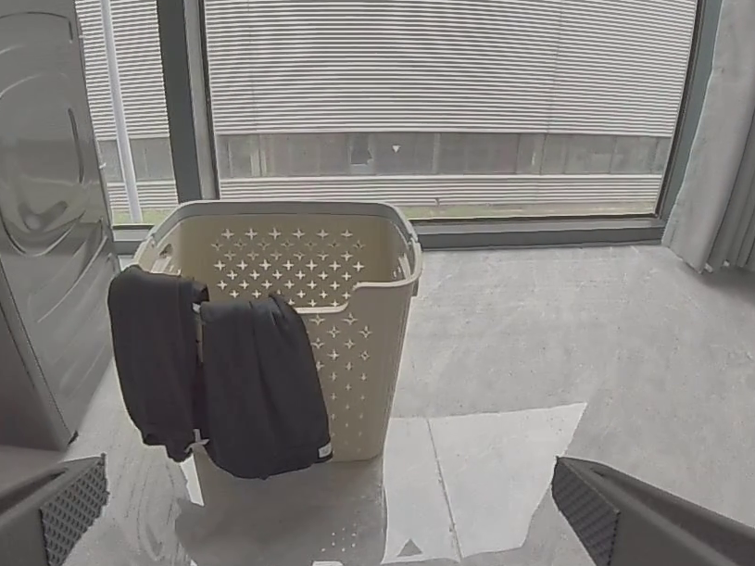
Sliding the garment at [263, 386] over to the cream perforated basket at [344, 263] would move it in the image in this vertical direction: up.
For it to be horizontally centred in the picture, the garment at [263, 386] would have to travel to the right.
